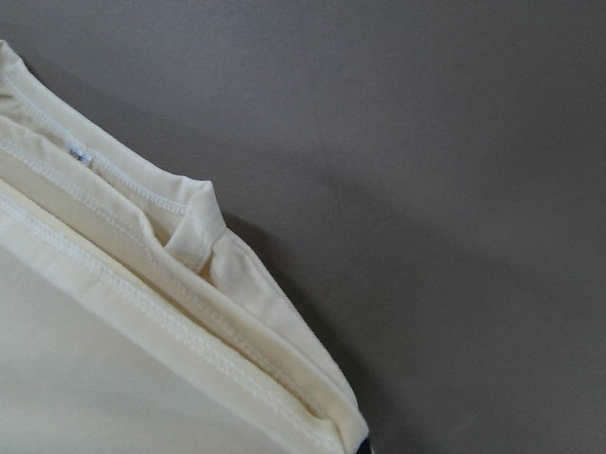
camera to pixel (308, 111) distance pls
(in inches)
roughly 8 in
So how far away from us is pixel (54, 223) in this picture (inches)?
roughly 8 in
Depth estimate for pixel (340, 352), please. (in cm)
roughly 20 cm
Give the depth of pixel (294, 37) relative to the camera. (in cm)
roughly 20 cm
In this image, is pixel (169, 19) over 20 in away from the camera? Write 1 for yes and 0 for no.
0
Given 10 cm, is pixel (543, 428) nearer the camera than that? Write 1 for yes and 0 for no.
0
